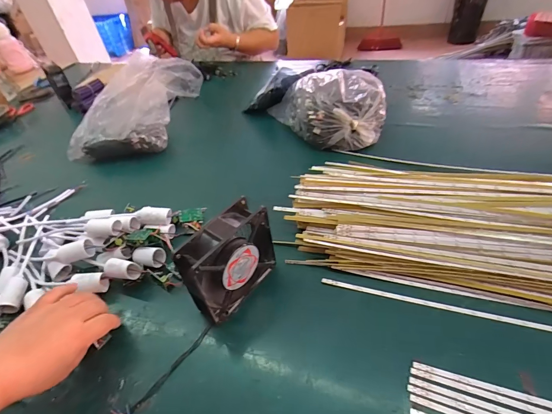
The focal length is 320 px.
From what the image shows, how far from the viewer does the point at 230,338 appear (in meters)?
0.391

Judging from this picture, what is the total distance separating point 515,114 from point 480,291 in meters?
0.520

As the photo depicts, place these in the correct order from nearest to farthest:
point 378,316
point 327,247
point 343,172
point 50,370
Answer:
point 50,370 < point 378,316 < point 327,247 < point 343,172

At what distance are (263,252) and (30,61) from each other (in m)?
1.604

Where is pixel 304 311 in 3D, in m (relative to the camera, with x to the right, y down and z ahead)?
(0.036, 0.133, 0.407)

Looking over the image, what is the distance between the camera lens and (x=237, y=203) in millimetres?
394

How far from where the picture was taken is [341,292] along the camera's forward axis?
1.369ft

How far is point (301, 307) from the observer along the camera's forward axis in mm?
410

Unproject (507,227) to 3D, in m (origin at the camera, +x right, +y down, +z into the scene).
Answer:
(0.296, 0.026, 0.420)

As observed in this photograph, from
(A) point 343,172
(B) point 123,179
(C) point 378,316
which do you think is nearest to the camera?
(C) point 378,316

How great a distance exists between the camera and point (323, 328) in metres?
0.384

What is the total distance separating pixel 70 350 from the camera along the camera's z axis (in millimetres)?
322

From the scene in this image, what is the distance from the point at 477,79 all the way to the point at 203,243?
85.6 centimetres

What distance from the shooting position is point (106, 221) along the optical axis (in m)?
0.464

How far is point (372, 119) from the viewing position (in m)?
0.643

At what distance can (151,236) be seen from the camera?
1.589 ft

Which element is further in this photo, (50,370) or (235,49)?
(235,49)

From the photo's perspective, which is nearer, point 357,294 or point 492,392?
point 492,392

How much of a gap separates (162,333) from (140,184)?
1.494ft

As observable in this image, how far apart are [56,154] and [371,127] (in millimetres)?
779

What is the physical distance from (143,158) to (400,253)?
631 millimetres

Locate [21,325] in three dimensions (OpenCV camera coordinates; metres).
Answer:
(-0.267, 0.124, 0.320)

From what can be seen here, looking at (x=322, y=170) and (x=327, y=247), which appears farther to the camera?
(x=322, y=170)
